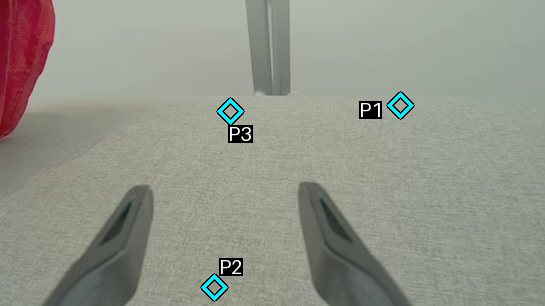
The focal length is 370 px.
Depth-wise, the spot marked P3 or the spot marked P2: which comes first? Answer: the spot marked P2
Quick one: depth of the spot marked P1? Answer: ~0.405 m
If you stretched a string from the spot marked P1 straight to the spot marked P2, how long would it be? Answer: ~0.286 m
